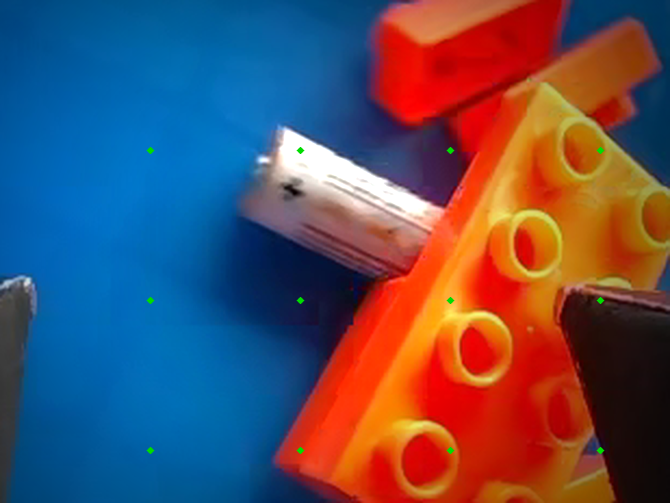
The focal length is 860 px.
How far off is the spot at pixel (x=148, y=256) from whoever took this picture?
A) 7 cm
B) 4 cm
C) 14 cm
C) 14 cm
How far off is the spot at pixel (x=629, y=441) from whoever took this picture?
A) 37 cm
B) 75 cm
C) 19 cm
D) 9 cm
D) 9 cm
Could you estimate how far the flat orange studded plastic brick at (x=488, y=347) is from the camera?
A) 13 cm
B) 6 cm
A) 13 cm
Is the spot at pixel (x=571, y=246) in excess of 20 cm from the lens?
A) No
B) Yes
A) No
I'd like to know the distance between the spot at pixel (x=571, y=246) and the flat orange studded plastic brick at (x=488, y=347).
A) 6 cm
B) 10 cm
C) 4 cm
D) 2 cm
D) 2 cm
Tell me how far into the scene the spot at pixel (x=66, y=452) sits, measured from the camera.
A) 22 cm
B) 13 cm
B) 13 cm
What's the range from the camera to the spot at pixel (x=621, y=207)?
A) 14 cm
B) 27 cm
A) 14 cm
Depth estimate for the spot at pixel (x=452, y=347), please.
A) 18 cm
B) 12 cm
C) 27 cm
B) 12 cm
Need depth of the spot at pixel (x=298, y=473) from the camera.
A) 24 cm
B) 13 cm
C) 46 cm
B) 13 cm
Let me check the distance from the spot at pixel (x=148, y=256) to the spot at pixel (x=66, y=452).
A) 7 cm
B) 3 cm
B) 3 cm
